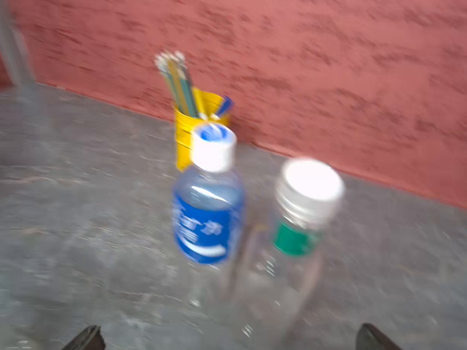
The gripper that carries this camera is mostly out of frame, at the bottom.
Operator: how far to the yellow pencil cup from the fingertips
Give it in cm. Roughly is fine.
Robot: 35cm
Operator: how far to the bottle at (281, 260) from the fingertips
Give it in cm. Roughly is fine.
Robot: 11cm
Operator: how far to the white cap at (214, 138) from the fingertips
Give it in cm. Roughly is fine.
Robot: 12cm
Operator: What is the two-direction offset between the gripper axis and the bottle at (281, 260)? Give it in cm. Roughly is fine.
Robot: 4cm right, then 5cm down
